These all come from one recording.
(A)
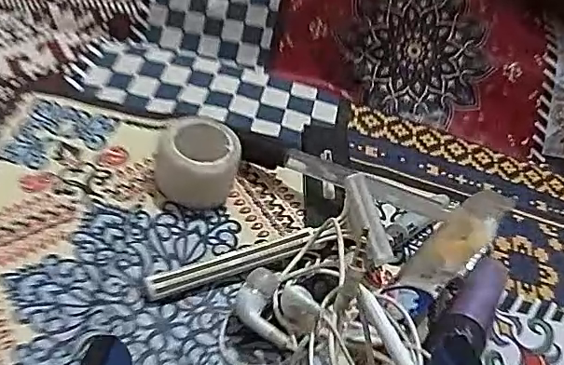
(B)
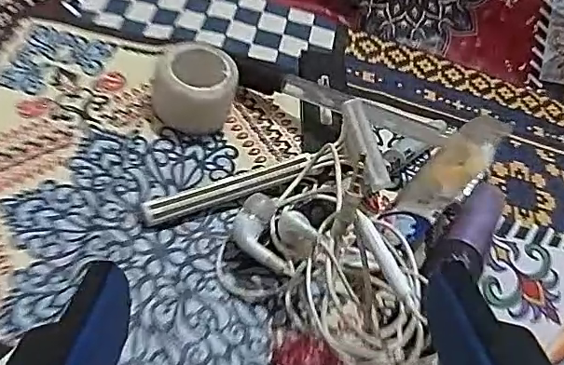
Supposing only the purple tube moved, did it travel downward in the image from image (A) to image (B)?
no
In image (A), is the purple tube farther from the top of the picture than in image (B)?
yes
